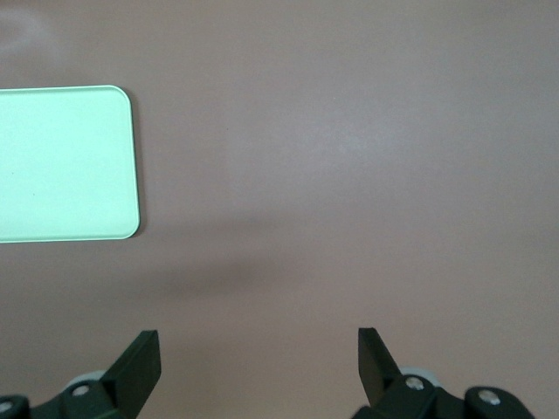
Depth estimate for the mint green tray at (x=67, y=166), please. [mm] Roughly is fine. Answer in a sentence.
The mint green tray at (x=67, y=166) sits about 590 mm away.
